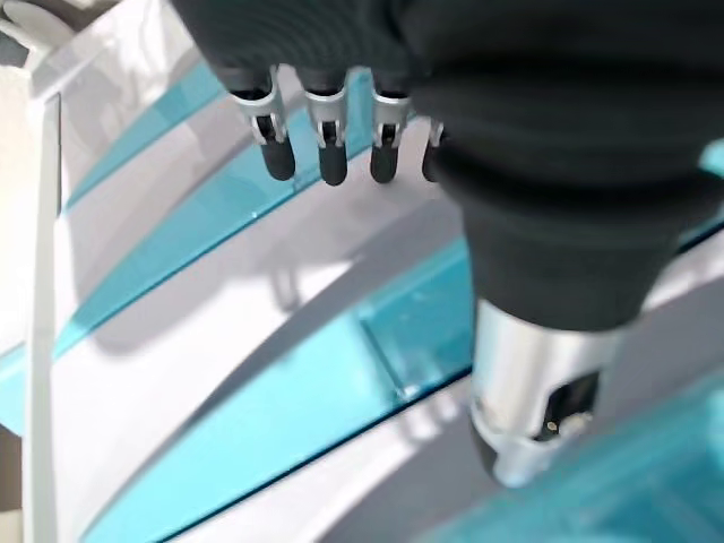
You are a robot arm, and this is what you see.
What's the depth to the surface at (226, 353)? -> 195 millimeters
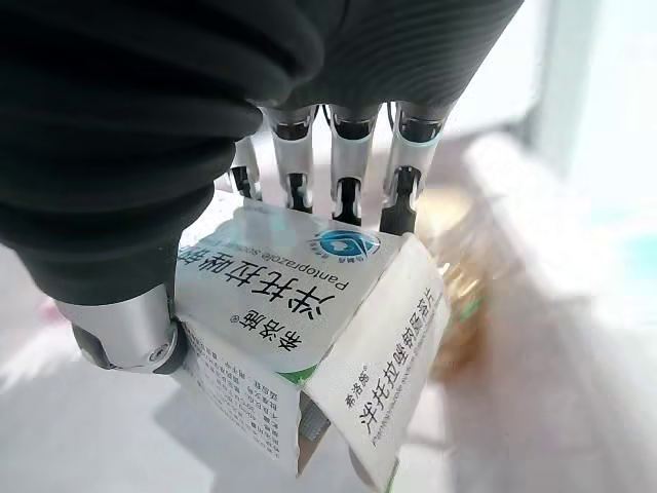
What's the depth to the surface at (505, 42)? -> 144 millimeters
